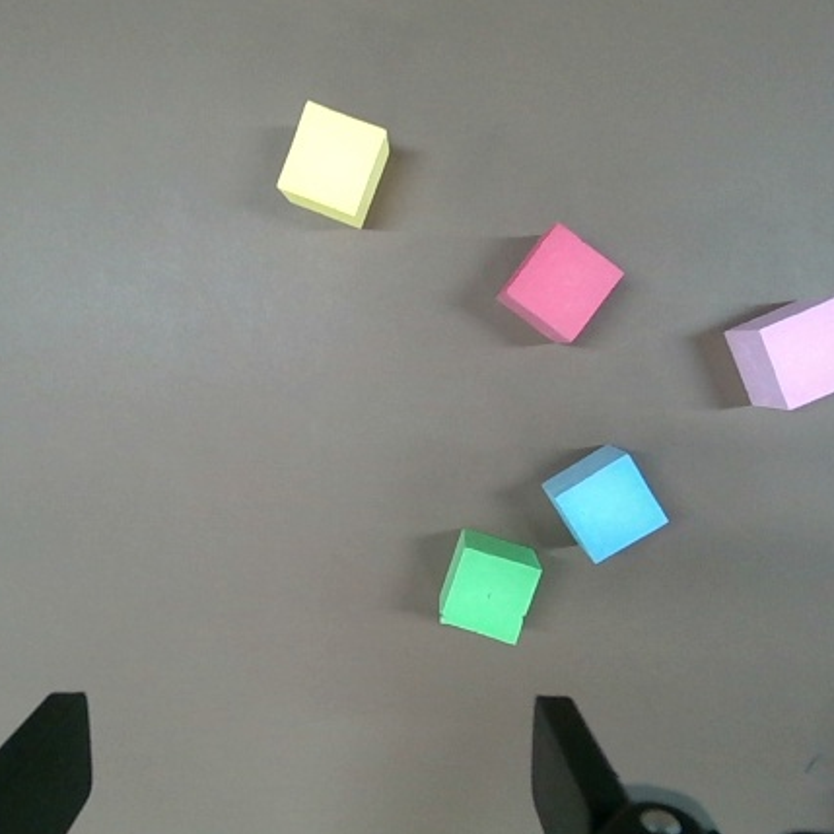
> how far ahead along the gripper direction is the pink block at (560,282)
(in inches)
Roughly 14.9in
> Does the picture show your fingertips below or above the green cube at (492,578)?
Below
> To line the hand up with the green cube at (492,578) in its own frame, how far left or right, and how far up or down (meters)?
0.109m to the right; 0.063m down
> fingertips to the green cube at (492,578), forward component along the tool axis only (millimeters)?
Roughly 390mm
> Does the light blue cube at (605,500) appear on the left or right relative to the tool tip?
Right
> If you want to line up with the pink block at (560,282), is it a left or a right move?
Right
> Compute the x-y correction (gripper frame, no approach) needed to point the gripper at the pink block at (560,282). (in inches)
6.0in to the right; 5.9in up
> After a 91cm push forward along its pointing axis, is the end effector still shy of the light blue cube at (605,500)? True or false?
False
